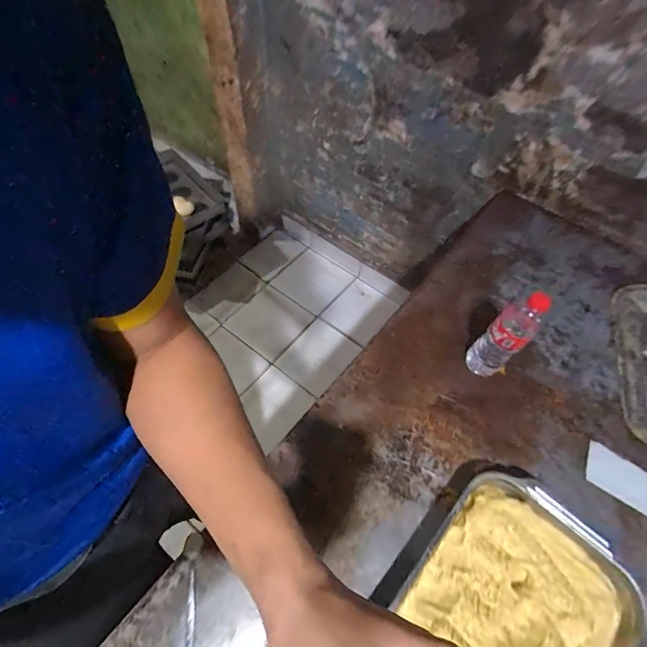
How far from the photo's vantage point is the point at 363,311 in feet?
6.411

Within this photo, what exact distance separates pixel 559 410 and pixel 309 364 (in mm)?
1057

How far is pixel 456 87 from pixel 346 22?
403 millimetres

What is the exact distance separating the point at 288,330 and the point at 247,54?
42.49 inches

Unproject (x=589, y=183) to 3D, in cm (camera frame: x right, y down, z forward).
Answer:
(73.3, -38.7, 105.7)

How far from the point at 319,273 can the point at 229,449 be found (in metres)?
1.788

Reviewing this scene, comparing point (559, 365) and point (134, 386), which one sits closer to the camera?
point (134, 386)

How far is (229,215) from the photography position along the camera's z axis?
2078 millimetres

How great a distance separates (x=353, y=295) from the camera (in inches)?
77.20

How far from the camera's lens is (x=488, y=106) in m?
1.061

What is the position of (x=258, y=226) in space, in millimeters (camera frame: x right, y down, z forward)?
(-344, -513, 2035)

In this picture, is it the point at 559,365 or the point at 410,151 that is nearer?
the point at 559,365

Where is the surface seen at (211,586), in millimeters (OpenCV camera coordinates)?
(-164, 385, 561)

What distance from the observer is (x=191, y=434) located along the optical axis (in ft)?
0.938

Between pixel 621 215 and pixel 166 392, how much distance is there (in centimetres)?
129.2

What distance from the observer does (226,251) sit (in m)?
1.984

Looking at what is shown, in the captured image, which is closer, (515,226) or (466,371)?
(466,371)

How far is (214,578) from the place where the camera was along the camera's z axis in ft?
1.857

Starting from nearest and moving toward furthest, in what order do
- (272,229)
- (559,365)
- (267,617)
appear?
(267,617) < (559,365) < (272,229)

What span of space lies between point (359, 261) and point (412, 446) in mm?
1296

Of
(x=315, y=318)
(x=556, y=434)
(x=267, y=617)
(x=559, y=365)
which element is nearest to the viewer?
(x=267, y=617)

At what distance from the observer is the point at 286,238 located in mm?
2037

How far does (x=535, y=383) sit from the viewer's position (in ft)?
2.562
